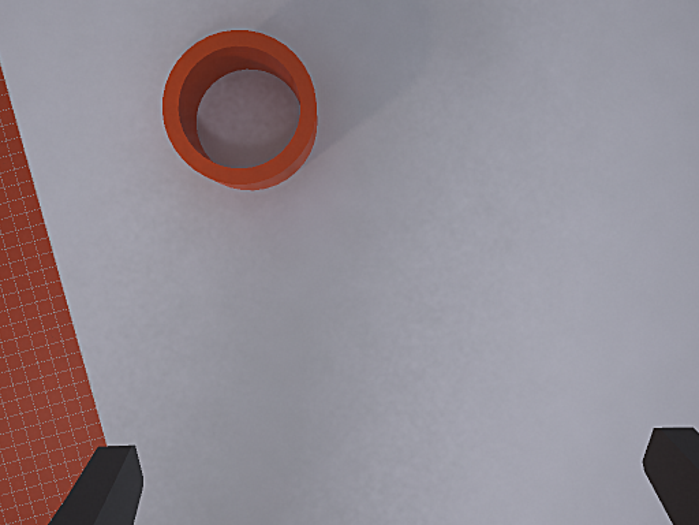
Euclidean distance the spot at pixel column 60, row 378 to the spot at pixel column 235, row 308 (cm): 92.7
the spot at pixel column 167, row 118 depth estimate (cm): 32.8
camera depth of the spot at pixel column 235, row 308 (cm): 38.5
